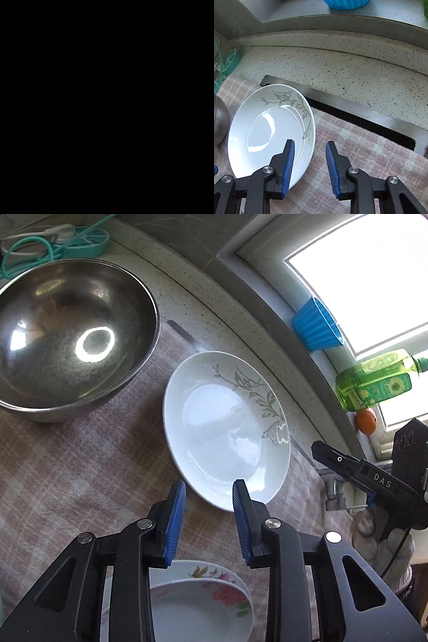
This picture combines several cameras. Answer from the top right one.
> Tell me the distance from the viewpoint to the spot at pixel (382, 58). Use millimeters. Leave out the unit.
215
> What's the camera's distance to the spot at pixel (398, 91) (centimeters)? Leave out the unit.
19.6
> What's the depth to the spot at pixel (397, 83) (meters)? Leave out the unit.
0.200
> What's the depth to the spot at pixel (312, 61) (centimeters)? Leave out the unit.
28.1
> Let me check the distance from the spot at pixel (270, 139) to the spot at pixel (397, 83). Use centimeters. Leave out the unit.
23.4
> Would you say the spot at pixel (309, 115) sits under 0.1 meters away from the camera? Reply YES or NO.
NO
